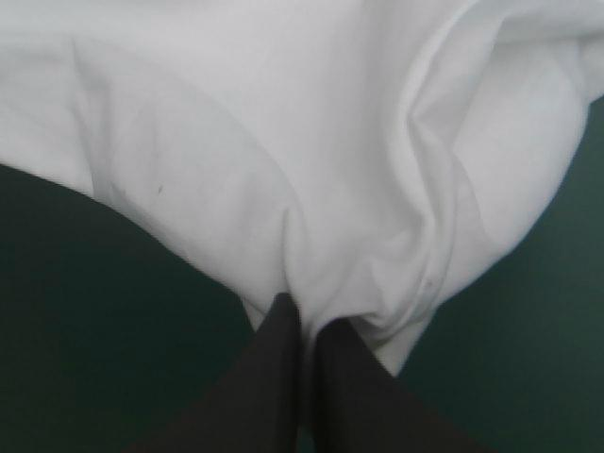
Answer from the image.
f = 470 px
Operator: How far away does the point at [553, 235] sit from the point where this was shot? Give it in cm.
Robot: 20.2cm
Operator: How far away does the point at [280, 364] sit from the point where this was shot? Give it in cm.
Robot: 8.5cm
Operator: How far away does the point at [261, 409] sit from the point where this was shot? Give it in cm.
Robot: 7.0cm
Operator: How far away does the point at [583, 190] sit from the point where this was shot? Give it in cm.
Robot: 19.7cm
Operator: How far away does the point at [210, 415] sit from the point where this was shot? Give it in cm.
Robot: 6.8cm
